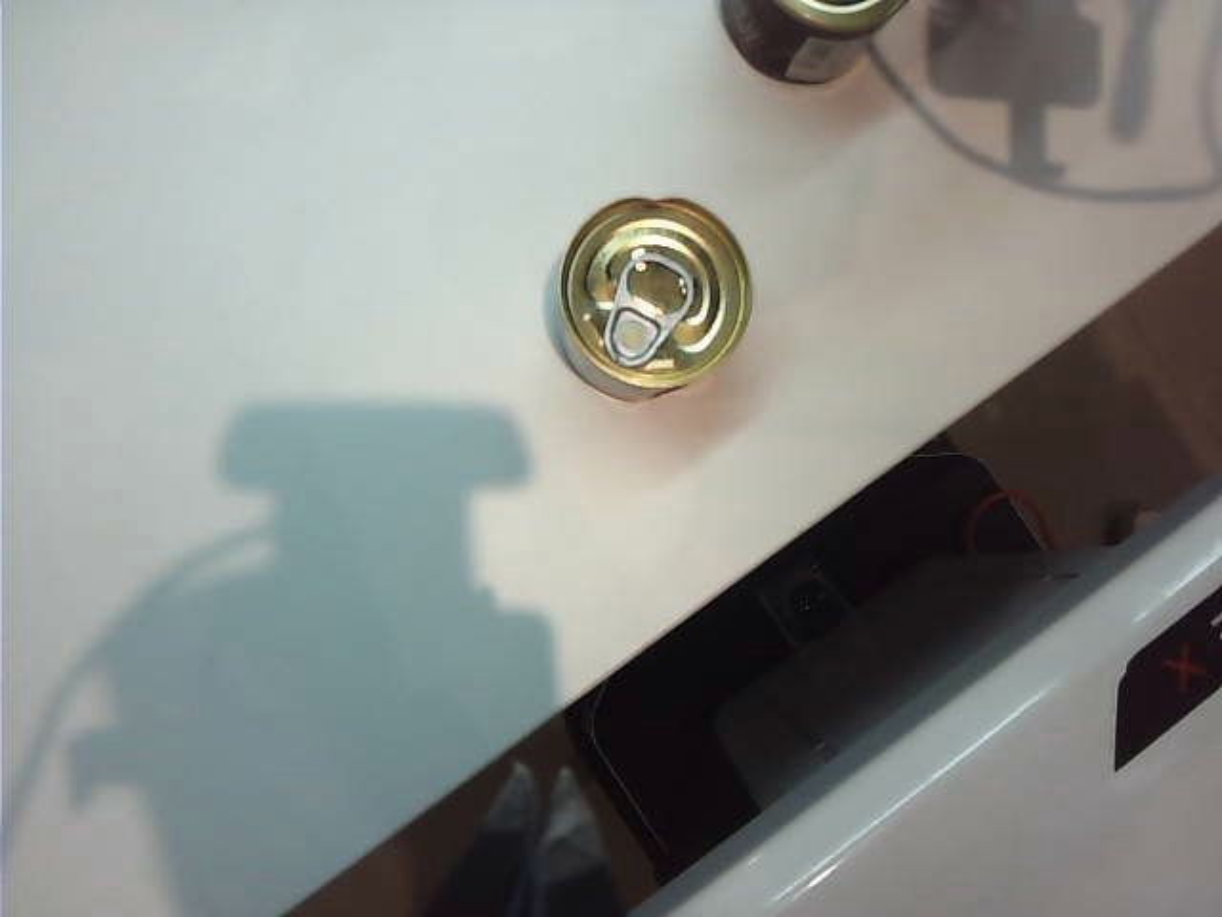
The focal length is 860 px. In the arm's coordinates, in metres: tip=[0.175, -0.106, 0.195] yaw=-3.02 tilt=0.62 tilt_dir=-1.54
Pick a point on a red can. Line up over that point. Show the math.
Red can: pixel (648, 298)
Going straight down, the gripper lands at: (556, 644)
Offset right in the image ≈ 0.022 m
Offset up in the image ≈ 0.100 m
Image right, in the arm's axes = (cos(yaw), sin(yaw)) = (cos(-3.02), sin(-3.02)) = (-0.993, -0.121)
Image up, in the arm's axes = (-sin(yaw), cos(yaw)) = (0.121, -0.993)
Move = offset right * image right + offset up * image up = 0.022 * (-0.993, -0.121) + 0.100 * (0.121, -0.993) = (-0.010, -0.102) m
Goal = tip + move = (0.175, -0.106) + (-0.010, -0.102) = (0.165, -0.208) m
Distance to move = sqrt((-0.010)^2 + (-0.102)^2) = 0.102 m
Lined up to begin with (within 0.02 m)? 0.102 >= 0.02, so no
